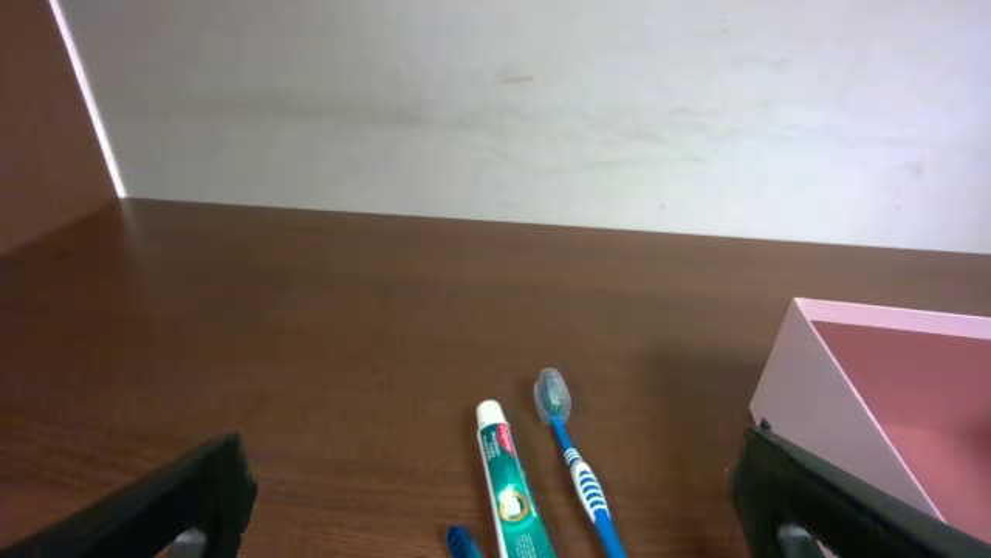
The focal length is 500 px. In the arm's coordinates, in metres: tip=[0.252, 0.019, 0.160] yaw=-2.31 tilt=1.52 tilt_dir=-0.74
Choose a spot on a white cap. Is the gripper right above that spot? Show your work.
White cap: at (490, 416)
Spot straight below the gripper: below the image
Offset right in the image ≈ 0.002 m
Offset up in the image ≈ 0.163 m
Image right, in the arm's axes = (cos(yaw), sin(yaw)) = (cos(-2.31), sin(-2.31)) = (-0.674, -0.739)
Image up, in the arm's axes = (-sin(yaw), cos(yaw)) = (0.739, -0.674)
Move = offset right × image right + offset up × image up = 0.002 × (-0.674, -0.739) + 0.163 × (0.739, -0.674) = (0.119, -0.111) m
New position = tip + move = (0.252, 0.019) + (0.119, -0.111) = (0.371, -0.092) m
Length of the move = √(0.119² + (-0.111)²) = 0.163 m
Lined up (within 0.02 m)? 0.163 ≥ 0.02, so no
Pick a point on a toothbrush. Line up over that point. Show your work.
Toothbrush: at (552, 396)
Spot straight below the gripper: below the image
Offset right in the image ≈ 0.042 m
Offset up in the image ≈ 0.184 m
Image right, in the arm's axes = (cos(yaw), sin(yaw)) = (cos(-2.31), sin(-2.31)) = (-0.674, -0.739)
Image up, in the arm's axes = (-sin(yaw), cos(yaw)) = (0.739, -0.674)
Move = offset right × image right + offset up × image up = 0.042 × (-0.674, -0.739) + 0.184 × (0.739, -0.674) = (0.108, -0.155) m
New position = tip + move = (0.252, 0.019) + (0.108, -0.155) = (0.360, -0.136) m
Length of the move = √(0.108² + (-0.155)²) = 0.189 m
Already lined up (within 0.02 m)? 0.189 ≥ 0.02, so no
